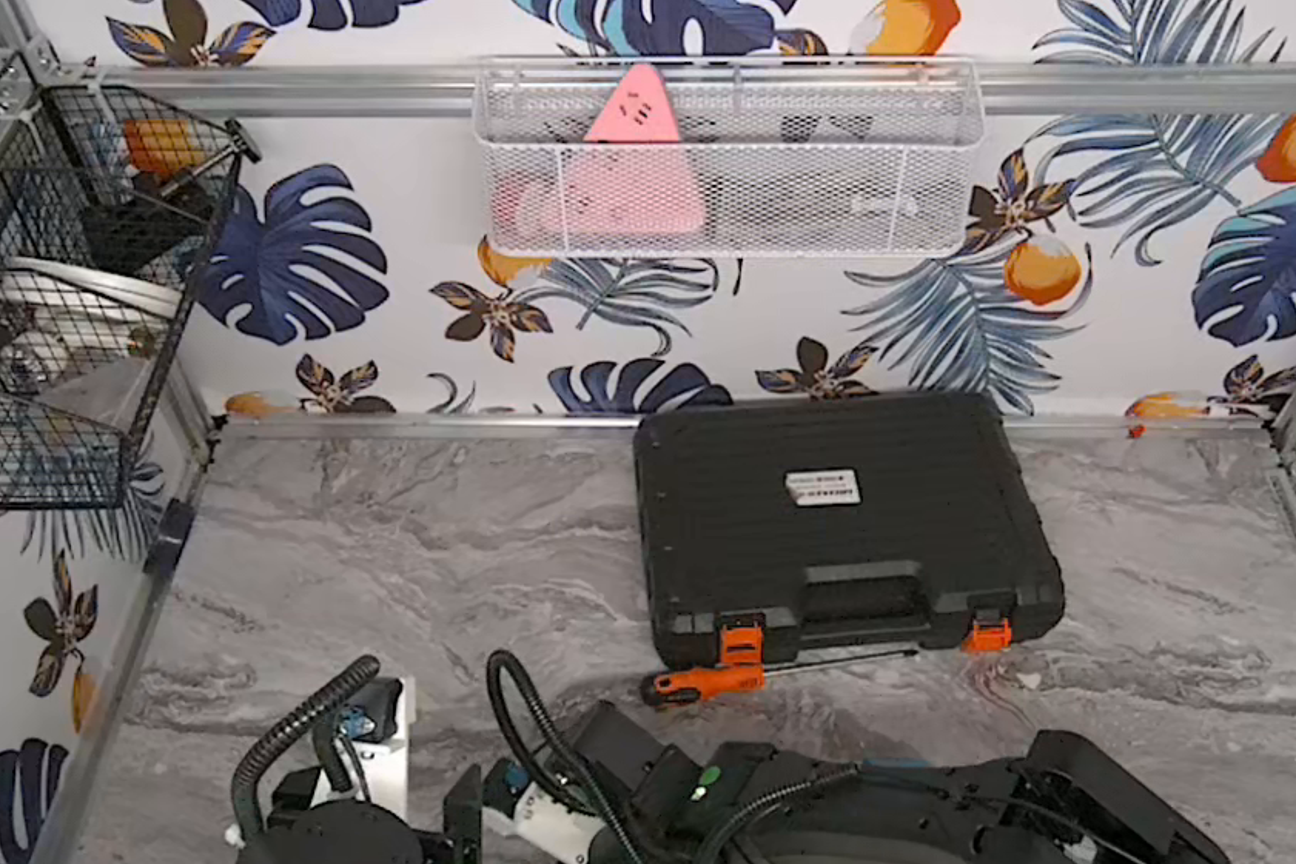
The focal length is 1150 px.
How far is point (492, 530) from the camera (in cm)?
115.8
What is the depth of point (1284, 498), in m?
1.207
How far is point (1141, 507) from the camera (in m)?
1.181
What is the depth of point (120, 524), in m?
1.131
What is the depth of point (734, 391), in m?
1.266
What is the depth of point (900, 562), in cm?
103.1
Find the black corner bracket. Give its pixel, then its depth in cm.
(181, 513), 116.3 cm
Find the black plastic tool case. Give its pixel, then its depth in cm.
(783, 522), 108.5 cm
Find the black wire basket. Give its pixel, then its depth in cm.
(8, 345), 85.2 cm
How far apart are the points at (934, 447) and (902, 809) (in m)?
0.598
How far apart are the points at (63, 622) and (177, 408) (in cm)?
28.0
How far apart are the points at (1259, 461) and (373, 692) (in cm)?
102.7
